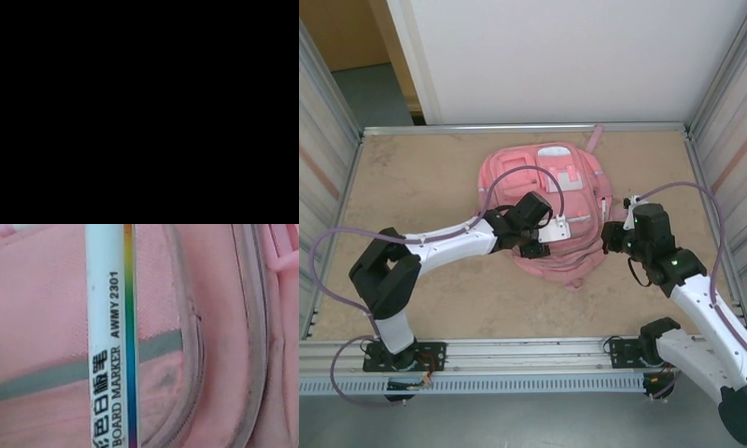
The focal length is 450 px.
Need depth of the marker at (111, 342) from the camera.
9.0 cm
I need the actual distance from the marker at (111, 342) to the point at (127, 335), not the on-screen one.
0.4 cm
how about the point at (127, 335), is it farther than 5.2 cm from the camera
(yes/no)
yes
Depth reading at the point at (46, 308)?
22.8 cm
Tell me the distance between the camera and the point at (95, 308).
9.2 cm
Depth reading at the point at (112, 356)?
8.9 cm
